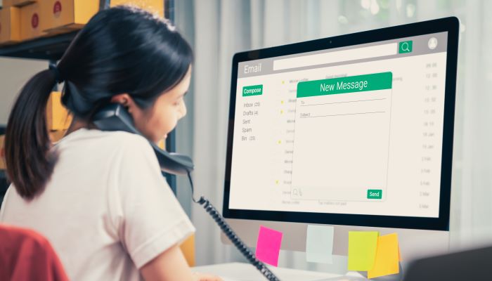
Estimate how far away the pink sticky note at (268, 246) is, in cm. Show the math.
Edge pixels: (271, 228), (265, 263)
True size ≈ 7.4 cm
Size in pixels = √((271 − 265)² + (263 − 228)²) = 36 px
Focal length ≈ 560 px
Depth = focal length × true size / size in pixels = 560 × 7.4 / 36 = 115.1 cm
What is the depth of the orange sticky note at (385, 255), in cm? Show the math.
Edge pixels: (384, 234), (384, 276)
True size ≈ 7.5 cm
Size in pixels = 276 − 234 = 42 px
Depth = focal length × true size / size in pixels = 560 × 7.5 / 42 = 100.0 cm
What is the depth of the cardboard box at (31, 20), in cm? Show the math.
Edge pixels: (26, 4), (34, 38)
True size ≈ 15.0 cm
Size in pixels = √((34 − 26)² + (38 − 4)²) = 35 px
Depth = focal length × true size / size in pixels = 560 × 15.0 / 35 = 240.0 cm
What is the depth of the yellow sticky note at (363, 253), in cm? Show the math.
Edge pixels: (363, 231), (363, 271)
True size ≈ 7.5 cm
Size in pixels = 271 − 231 = 40 px
Depth = focal length × true size / size in pixels = 560 × 7.5 / 40 = 105.0 cm
